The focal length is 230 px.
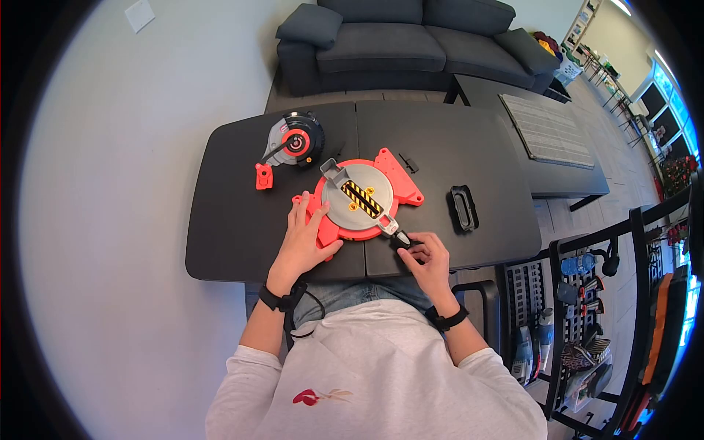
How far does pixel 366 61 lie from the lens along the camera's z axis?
1105 mm

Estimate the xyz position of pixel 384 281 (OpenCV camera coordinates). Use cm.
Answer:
(5.4, 14.0, 54.4)

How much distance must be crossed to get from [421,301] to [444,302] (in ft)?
0.359

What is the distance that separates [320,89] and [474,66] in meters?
1.101

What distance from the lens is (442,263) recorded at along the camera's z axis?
388 mm

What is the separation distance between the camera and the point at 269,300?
13.74 inches

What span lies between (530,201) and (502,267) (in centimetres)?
63.8

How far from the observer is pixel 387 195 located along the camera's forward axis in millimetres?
457

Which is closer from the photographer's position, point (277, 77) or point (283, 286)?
point (283, 286)

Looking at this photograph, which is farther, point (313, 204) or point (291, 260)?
point (313, 204)

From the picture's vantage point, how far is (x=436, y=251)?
39.1cm

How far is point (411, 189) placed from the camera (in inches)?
18.57

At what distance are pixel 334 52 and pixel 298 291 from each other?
1.295 meters

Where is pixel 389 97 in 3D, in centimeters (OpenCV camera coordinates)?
(18.6, -88.6, 138.7)

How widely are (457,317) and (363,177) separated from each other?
34.1cm

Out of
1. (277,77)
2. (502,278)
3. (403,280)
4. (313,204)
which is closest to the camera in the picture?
(313,204)

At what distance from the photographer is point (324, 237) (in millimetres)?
439

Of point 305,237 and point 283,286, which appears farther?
point 305,237

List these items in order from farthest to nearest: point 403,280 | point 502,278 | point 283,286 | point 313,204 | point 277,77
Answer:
point 277,77
point 502,278
point 403,280
point 313,204
point 283,286

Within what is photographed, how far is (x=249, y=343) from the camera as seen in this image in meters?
0.331

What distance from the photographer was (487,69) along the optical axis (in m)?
1.130

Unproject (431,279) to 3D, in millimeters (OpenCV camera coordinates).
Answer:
(127, 101, 395)

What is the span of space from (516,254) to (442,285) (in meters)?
0.245
